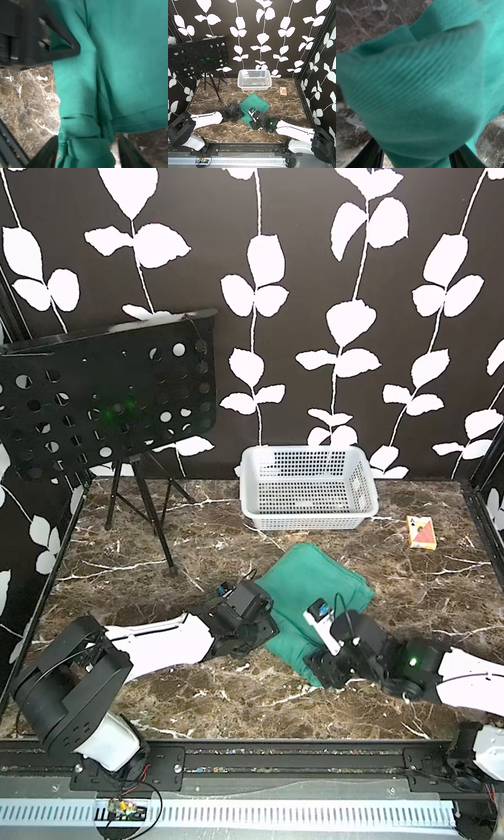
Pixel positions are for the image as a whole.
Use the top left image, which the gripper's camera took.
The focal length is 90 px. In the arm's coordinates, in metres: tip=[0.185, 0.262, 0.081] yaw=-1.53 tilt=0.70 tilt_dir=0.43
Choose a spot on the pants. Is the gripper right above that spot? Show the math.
Pants: pixel (142, 58)
Spot straight below the gripper: (87, 139)
Gap right in the image ≈ 0.065 m
Gap up in the image ≈ 0.088 m
Image right, in the arm's axes = (cos(yaw), sin(yaw)) = (cos(-1.53), sin(-1.53)) = (0.041, -0.999)
Image up, in the arm's axes = (-sin(yaw), cos(yaw)) = (0.999, 0.041)
Move = gap right × image right + gap up × image up = 0.065 × (0.041, -0.999) + 0.088 × (0.999, 0.041) = (0.091, -0.061) m
Target = tip + move = (0.185, 0.262) + (0.091, -0.061) = (0.276, 0.201) m
Distance to move = √(0.091² + (-0.061)²) = 0.110 m
Lined up (within 0.02 m)? 0.110 ≥ 0.02, so no
